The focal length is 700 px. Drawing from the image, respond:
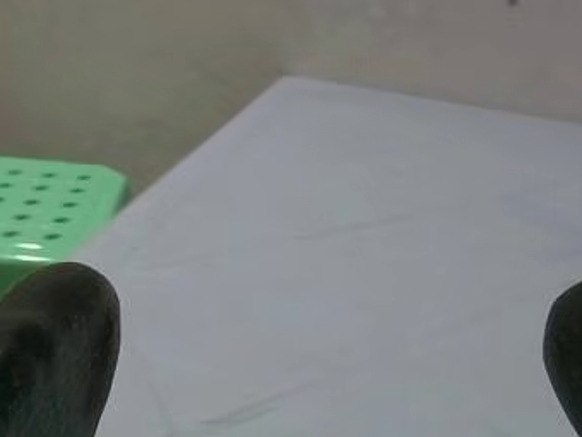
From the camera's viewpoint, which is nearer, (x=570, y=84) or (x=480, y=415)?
(x=480, y=415)

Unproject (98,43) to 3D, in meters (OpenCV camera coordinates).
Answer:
(-0.238, -0.215, 0.853)

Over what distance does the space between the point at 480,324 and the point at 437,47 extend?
591 mm

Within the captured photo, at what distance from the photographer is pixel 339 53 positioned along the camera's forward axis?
2.782 feet

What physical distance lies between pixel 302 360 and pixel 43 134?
72.5 centimetres

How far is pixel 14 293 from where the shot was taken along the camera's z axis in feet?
0.278

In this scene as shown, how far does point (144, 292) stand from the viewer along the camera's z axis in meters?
0.311

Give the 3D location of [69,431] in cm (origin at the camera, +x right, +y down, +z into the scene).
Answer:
(-2.6, 2.5, 8.0)

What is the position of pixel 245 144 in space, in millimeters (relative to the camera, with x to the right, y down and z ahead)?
(-36, -57, 543)

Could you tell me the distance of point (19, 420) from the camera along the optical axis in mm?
64

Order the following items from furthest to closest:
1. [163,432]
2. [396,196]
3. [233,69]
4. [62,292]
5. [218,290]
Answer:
[233,69] > [396,196] > [218,290] > [163,432] > [62,292]

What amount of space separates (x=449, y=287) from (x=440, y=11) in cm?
57.1

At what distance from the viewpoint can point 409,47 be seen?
33.35 inches

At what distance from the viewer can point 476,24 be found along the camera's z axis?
84.4 centimetres

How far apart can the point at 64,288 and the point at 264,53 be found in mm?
787

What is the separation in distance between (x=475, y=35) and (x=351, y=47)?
0.496 ft

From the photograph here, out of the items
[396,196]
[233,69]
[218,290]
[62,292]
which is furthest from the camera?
[233,69]

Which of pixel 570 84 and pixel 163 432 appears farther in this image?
pixel 570 84

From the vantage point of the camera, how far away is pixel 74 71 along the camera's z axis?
2.846 ft

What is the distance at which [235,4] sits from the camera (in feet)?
2.735

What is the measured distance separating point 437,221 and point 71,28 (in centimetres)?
59.7

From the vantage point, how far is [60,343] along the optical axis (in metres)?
0.076
